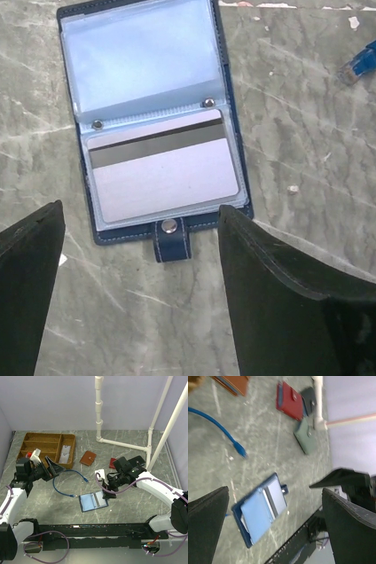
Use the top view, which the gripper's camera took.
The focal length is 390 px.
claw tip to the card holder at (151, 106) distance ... 10.4 cm
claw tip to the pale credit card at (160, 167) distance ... 9.2 cm
